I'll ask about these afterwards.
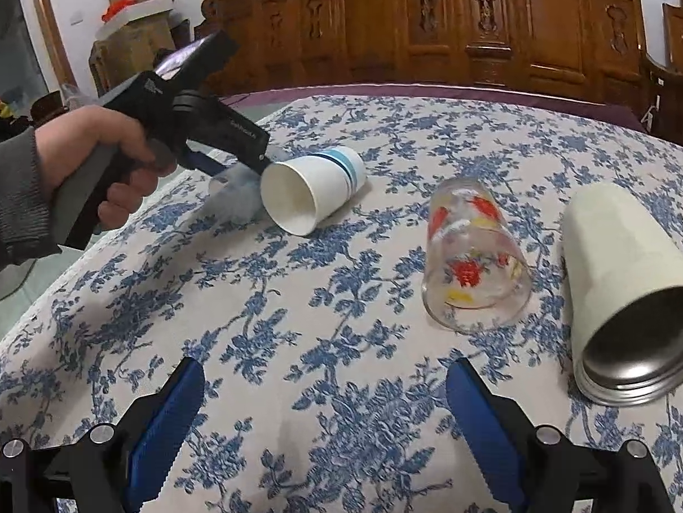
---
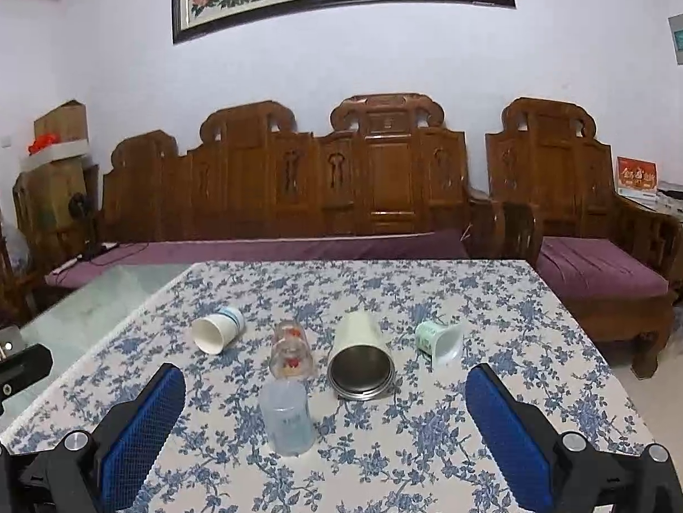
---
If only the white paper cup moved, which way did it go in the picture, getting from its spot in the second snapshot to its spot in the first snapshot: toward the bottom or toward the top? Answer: toward the top
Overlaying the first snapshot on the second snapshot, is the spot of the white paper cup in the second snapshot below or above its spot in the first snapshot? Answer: below
